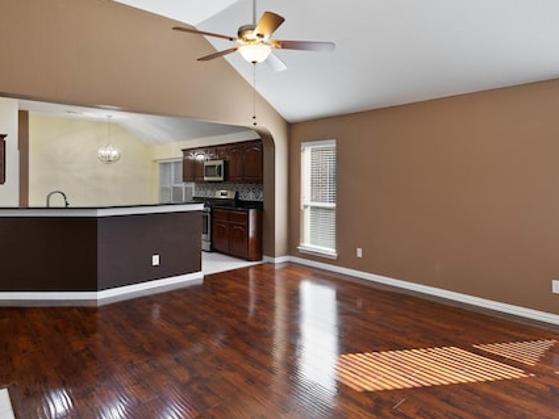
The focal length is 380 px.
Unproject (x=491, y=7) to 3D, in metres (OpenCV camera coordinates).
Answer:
(1.73, -1.66, 2.88)

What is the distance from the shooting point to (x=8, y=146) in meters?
6.65

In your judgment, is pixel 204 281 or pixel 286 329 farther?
pixel 204 281

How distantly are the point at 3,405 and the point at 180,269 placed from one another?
276 cm

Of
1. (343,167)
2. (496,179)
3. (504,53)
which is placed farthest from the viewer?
(343,167)

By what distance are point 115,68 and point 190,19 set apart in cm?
104

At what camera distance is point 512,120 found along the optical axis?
12.3 feet

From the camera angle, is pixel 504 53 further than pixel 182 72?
No

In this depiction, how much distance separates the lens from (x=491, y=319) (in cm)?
380

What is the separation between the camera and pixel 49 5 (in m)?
3.77

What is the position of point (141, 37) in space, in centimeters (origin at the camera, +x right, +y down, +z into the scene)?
(-155, -196, 432)

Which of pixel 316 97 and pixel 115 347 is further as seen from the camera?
pixel 316 97

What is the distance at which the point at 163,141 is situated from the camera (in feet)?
32.0

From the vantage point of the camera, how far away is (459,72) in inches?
149

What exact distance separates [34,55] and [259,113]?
2869 millimetres

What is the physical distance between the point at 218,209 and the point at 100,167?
14.6ft

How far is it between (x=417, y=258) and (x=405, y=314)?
972 mm

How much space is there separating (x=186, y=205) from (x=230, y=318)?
6.26 ft

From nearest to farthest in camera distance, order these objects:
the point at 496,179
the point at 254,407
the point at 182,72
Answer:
the point at 254,407, the point at 496,179, the point at 182,72

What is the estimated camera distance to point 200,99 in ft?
16.2

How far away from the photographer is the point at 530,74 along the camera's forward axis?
11.4 ft

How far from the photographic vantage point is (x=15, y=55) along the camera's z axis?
3690mm

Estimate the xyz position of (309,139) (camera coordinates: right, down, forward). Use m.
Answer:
(0.50, -1.13, 6.04)
